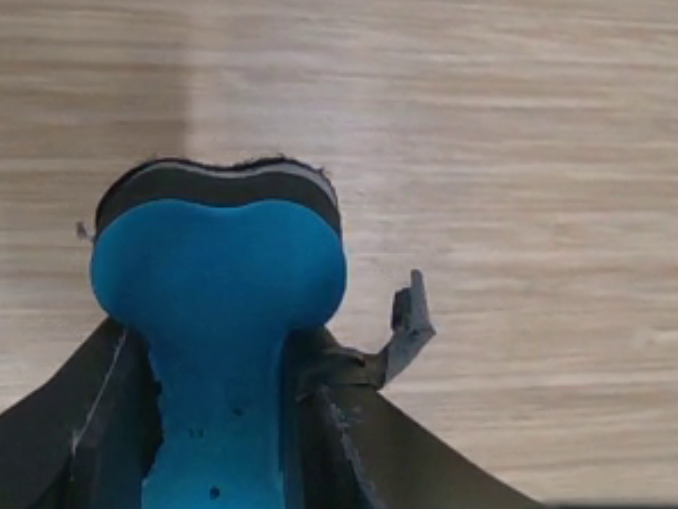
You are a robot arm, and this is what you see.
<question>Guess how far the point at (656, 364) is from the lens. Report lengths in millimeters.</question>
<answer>Close to 244 mm.</answer>
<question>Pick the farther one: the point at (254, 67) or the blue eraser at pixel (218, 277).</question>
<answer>It would be the point at (254, 67).</answer>
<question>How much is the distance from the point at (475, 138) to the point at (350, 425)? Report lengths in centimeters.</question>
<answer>That's roughly 12.5 cm.</answer>
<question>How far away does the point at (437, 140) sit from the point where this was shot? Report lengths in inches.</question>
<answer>Its depth is about 8.2 in.</answer>
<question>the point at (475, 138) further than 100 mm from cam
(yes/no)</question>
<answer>yes</answer>
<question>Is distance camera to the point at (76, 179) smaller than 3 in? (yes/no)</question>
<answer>no</answer>
